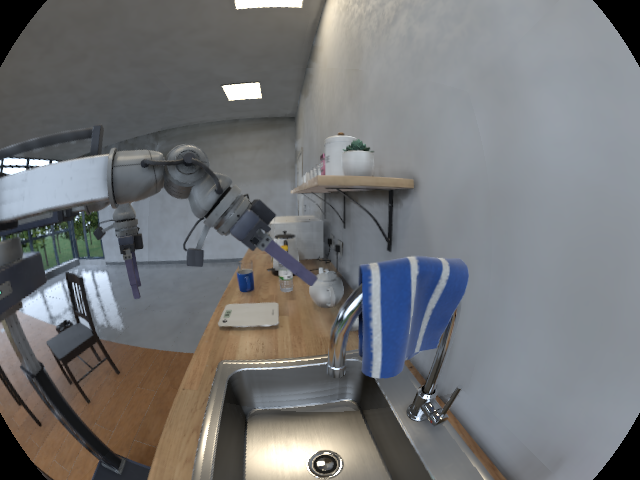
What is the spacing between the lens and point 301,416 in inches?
19.53

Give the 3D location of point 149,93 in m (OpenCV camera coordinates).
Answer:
(-2.520, -2.165, 2.014)

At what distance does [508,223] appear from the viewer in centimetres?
24.2

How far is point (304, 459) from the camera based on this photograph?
0.349 metres

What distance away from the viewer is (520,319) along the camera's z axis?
21.0 cm

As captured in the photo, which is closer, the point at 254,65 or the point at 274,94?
the point at 254,65

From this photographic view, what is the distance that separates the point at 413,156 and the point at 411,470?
708 millimetres

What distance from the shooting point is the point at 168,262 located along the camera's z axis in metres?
4.219

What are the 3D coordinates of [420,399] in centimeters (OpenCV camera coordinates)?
(19.3, 30.6, 31.2)

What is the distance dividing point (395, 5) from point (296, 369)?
1.109m

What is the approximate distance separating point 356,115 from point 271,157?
380.5 centimetres

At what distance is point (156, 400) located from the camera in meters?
0.985

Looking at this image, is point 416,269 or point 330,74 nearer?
point 416,269

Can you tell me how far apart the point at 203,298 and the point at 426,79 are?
129.37 inches

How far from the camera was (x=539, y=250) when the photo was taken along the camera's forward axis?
7.38 inches

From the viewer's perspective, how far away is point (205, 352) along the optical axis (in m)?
0.539

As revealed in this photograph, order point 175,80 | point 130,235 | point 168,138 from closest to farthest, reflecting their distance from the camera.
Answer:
1. point 130,235
2. point 175,80
3. point 168,138

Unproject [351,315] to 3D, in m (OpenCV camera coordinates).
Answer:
(0.035, 0.085, 0.234)

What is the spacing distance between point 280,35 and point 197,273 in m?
4.029

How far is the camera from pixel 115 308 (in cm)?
207.6

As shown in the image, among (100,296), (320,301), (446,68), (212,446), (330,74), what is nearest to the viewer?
(212,446)

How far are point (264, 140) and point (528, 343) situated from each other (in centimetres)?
476.8

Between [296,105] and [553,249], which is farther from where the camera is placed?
[296,105]
